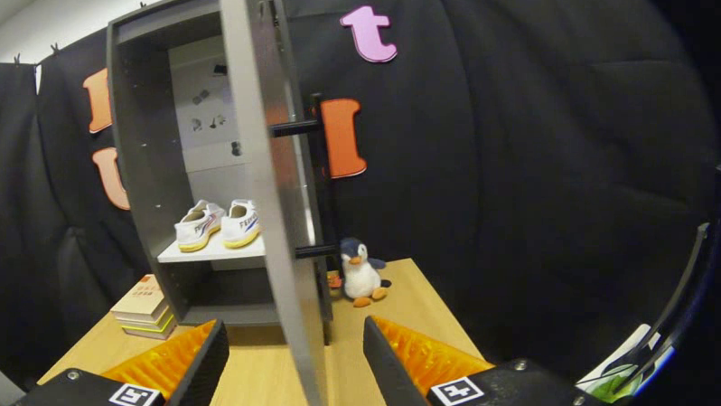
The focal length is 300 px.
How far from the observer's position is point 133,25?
16.21 inches

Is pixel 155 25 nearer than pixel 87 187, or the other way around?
pixel 155 25

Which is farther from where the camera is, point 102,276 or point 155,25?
point 102,276

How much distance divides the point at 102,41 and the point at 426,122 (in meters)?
1.380

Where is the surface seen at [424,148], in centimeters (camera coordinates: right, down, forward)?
(23.2, -21.6, 102.3)

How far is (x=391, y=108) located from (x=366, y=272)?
2.022ft

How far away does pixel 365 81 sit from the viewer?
0.936 metres

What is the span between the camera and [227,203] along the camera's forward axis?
0.780 m

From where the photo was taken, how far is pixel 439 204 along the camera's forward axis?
3.537 ft

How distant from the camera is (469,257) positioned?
3.780ft

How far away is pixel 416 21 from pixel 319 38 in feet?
1.270

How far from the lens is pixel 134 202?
46.5 cm

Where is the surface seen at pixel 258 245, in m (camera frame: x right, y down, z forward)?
(-0.201, 0.099, 0.564)

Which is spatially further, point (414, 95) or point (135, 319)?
point (414, 95)

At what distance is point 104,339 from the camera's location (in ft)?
1.812

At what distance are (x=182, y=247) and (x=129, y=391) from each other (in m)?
0.558

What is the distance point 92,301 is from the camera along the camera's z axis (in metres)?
0.807

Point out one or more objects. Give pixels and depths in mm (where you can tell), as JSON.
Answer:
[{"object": "wooden bench", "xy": [245, 397], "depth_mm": 456}, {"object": "shoe cabinet", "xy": [155, 162], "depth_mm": 568}, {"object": "toy penguin", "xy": [360, 273], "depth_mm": 809}, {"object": "cabinet door", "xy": [266, 162]}]
